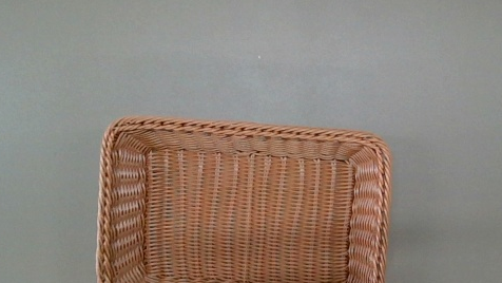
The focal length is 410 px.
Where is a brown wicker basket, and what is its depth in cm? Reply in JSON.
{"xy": [234, 224], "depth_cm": 54.3}
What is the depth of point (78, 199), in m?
0.545
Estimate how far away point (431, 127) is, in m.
0.545
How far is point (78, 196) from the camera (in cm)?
54.5
